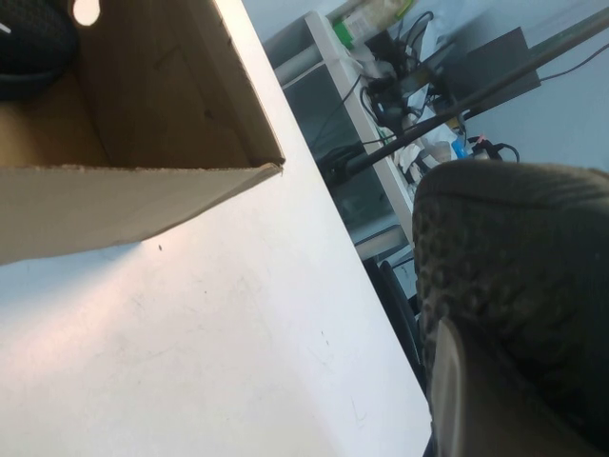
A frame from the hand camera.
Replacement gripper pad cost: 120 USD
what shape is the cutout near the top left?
It's a rounded, roughly oval hole.
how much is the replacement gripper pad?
The replacement gripper pad costs 120 USD.
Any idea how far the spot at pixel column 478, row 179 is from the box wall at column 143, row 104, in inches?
My estimate is 12.6 inches.
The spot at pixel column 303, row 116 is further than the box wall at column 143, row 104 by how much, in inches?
The spot at pixel column 303, row 116 sits 37.2 inches further back.
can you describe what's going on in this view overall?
The camera is tilted over a pale work surface, with part of an open box at the upper left and something dark inside it. A dark textured piece, probably part of the gripper, fills the right side. Behind it there's a cluttered bench or shelf with cables and bottles against a pale blue-grey wall.
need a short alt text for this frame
Tilted wrist-camera view of an open box on a white tabletop, with a cluttered shelf in the background.
